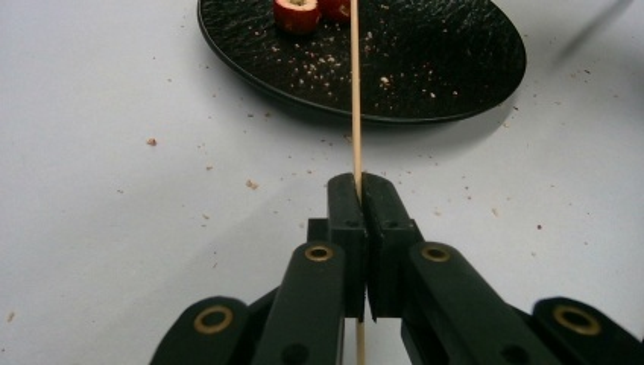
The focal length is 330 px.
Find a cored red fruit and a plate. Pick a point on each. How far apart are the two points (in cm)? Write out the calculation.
Cored red fruit: at (296, 19), depth ≈ 19.8 cm
Plate: at (444, 49), depth ≈ 21.9 cm
Gap in the image plane ≈ 9.8 cm
Depth gap = 21.9 - 19.8 = 2.1 cm
Total distance = √(gap in the image plane² + depth gap²) = √(9.8² + 2.1²) = 10.0 cm
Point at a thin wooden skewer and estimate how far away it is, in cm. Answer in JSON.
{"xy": [356, 178], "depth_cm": 10.1}
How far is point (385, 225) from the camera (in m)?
0.076
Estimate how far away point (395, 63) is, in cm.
20.5
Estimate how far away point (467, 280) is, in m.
0.061
